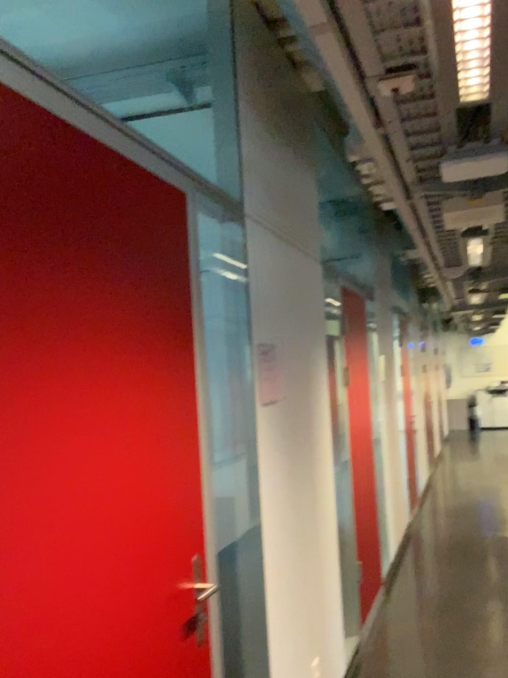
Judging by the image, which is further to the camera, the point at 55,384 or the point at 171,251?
the point at 171,251

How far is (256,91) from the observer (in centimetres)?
276

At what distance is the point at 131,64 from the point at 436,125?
1.55 m

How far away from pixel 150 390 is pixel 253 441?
0.82 meters

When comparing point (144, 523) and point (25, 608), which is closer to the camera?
point (25, 608)

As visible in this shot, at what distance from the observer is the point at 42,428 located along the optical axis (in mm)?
1259

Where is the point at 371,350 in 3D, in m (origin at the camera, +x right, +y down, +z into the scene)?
(0.79, 0.08, 4.85)

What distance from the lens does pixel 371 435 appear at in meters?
4.70

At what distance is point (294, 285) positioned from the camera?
3135mm

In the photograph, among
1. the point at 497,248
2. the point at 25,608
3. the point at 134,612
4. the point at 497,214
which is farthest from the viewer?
the point at 497,248

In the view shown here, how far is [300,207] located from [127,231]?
180 centimetres

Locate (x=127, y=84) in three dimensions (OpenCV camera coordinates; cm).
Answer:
(-57, -114, 330)

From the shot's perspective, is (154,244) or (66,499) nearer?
(66,499)

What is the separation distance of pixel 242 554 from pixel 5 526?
1324 mm

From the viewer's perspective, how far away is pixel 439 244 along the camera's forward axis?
4.07 meters

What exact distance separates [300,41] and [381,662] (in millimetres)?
3100

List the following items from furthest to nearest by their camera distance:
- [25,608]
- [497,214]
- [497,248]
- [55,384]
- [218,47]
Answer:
[497,248], [497,214], [218,47], [55,384], [25,608]

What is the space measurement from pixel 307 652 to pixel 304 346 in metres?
1.30

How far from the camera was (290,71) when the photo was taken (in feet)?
10.6

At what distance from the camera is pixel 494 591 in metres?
4.83

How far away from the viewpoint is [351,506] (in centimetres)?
434

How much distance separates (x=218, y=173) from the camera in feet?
8.33

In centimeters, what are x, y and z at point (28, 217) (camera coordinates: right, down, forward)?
(-39, -21, 127)
